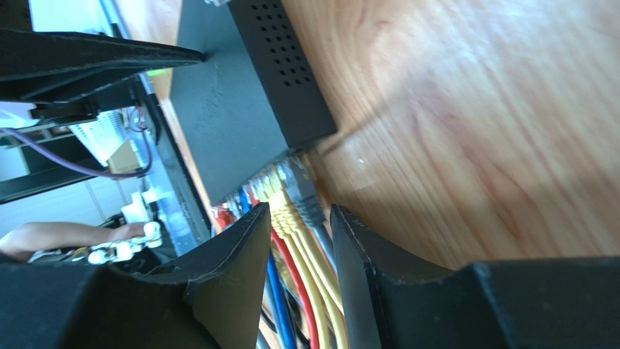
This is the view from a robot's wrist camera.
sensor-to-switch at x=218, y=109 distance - 7 in
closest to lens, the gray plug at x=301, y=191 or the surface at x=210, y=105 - the gray plug at x=301, y=191
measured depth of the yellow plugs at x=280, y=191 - 6 in
